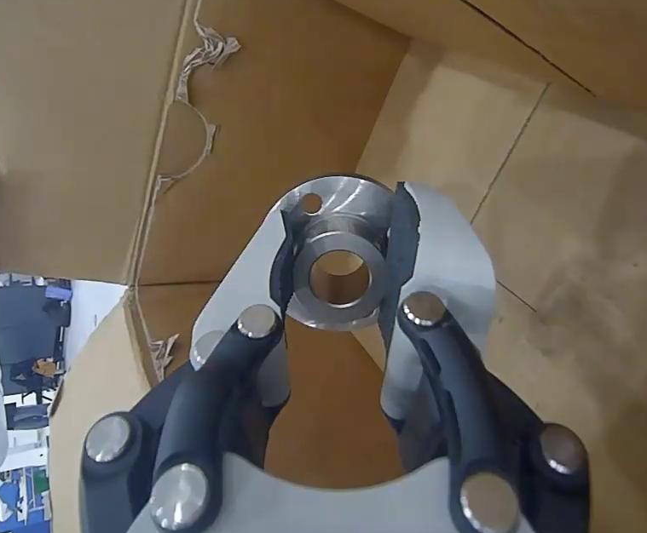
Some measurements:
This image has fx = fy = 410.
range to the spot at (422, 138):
267 millimetres.
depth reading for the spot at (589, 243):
188 millimetres.
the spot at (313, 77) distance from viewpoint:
255 millimetres.
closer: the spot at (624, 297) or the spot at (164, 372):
The spot at (624, 297).
